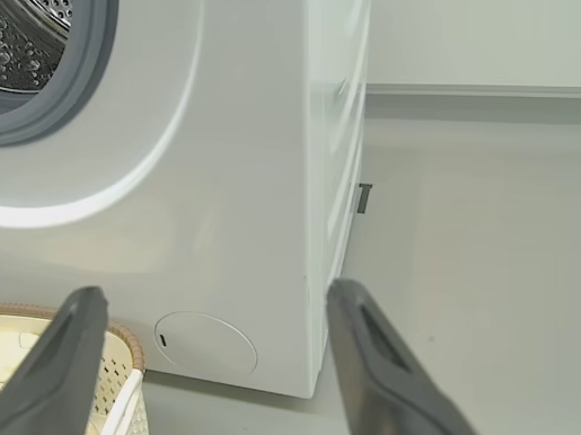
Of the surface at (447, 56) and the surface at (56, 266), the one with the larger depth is the surface at (447, 56).
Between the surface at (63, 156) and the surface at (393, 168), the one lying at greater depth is the surface at (393, 168).
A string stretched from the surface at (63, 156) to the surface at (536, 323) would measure 54.5 centimeters.
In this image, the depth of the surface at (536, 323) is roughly 67.6 centimeters.
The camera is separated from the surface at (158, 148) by 41.5 centimeters.
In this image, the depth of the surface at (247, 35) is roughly 34.2 centimeters.
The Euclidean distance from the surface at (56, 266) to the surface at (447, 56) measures 73.6 centimeters.
